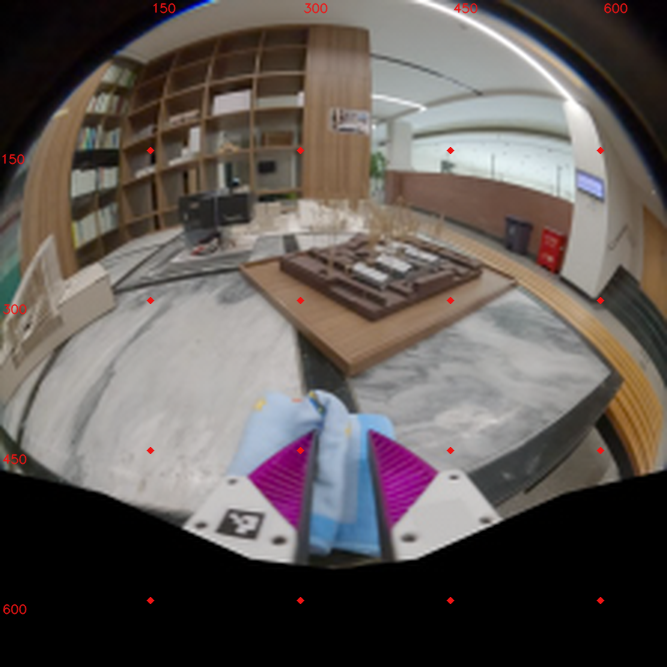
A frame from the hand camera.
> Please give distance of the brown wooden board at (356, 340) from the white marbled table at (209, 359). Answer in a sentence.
Going straight from the brown wooden board at (356, 340) to the white marbled table at (209, 359) covers 7.8 inches.
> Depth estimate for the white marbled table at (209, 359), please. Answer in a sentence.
The white marbled table at (209, 359) sits 12.5 inches from the camera.
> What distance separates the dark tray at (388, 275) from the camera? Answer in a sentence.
Seen from the camera, the dark tray at (388, 275) lies at a depth of 17.9 inches.
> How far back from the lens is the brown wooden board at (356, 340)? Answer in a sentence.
The brown wooden board at (356, 340) is at a depth of 13.6 inches.
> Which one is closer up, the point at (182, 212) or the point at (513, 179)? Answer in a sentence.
Looking at the point at (182, 212) and the point at (513, 179), what sits nearer the lens is the point at (182, 212).
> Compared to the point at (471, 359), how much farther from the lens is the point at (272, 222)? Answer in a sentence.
Measured from the camera, the point at (272, 222) sits behind the point at (471, 359) by 30.3 inches.
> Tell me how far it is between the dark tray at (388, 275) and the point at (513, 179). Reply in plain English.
Straight-line distance, the dark tray at (388, 275) to the point at (513, 179): 219.7 inches.
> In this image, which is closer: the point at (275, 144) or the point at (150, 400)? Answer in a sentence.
Between the point at (150, 400) and the point at (275, 144), the nearer to the camera turns out to be the point at (150, 400).
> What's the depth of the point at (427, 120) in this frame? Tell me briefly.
The camera depth at the point at (427, 120) is 192.4 inches.
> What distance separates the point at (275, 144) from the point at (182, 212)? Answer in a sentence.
Taking depth into account, the point at (275, 144) and the point at (182, 212) are 99.1 inches apart.
